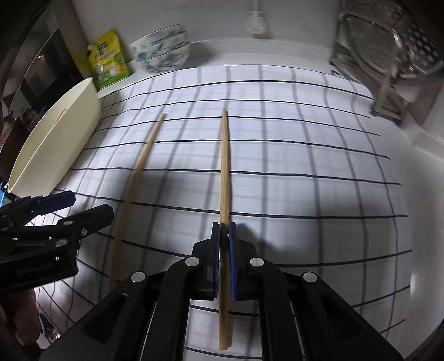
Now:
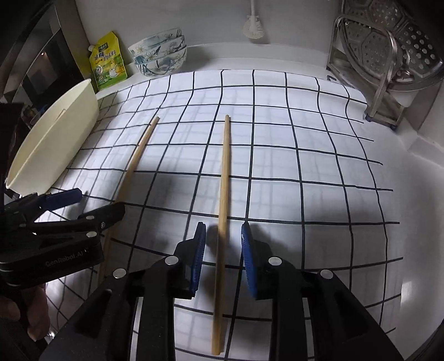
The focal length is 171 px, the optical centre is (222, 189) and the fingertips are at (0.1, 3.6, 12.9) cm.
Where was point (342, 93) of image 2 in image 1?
[349, 88]
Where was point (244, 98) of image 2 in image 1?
[252, 93]
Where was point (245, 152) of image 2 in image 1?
[256, 147]
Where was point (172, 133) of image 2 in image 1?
[180, 130]
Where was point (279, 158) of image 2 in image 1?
[291, 154]
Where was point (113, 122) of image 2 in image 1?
[117, 121]
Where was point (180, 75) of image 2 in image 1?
[184, 71]
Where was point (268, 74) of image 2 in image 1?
[275, 69]
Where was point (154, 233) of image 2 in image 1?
[168, 233]
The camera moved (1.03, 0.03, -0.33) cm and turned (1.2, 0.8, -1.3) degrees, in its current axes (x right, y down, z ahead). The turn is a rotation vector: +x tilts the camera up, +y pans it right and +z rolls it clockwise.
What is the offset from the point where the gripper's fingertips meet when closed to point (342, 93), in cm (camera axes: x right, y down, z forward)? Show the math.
In image 1: (349, 88)
Lens distortion: too large to triangulate
Depth by eye ~ 16.9 cm
Right of the camera ~ 17.1 cm
Down from the camera ~ -13.7 cm
Offset = (right, down, depth) - fingertips = (17.1, -13.7, 16.9) - (0.1, 3.6, 12.9) = (17.0, -17.3, 4.0) cm
Between the fingers? no
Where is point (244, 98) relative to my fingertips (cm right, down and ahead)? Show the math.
In image 1: (252, 93)
Lens distortion: too large to triangulate
Depth by eye ~ 21.7 cm
Right of the camera ~ 3.0 cm
Down from the camera ~ -12.9 cm
Offset = (right, down, depth) - fingertips = (3.0, -12.9, 21.7) - (0.1, 3.6, 12.9) = (2.9, -16.5, 8.8) cm
Between the fingers? no
